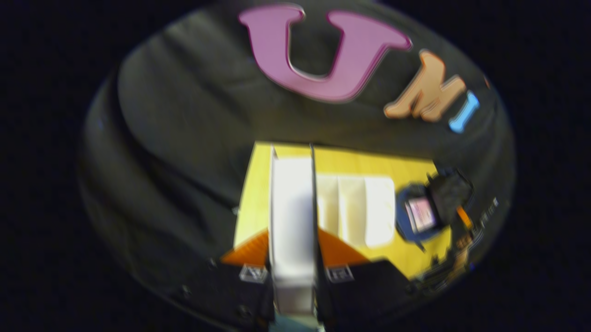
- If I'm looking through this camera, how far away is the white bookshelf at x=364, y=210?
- Around 14.5 inches
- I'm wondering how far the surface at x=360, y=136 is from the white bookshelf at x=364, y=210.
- Around 12.2 inches
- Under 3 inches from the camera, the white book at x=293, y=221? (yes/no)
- No
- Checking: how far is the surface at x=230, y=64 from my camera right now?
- Around 9.1 inches
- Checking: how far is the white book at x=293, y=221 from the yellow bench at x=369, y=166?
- Around 24.7 inches
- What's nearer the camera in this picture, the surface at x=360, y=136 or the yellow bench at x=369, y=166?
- The surface at x=360, y=136
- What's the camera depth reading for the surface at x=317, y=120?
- Around 17.4 inches
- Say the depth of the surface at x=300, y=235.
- Around 4.2 inches
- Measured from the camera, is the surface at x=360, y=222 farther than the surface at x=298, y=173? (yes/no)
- Yes
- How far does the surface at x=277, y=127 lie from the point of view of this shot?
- Around 19.0 inches
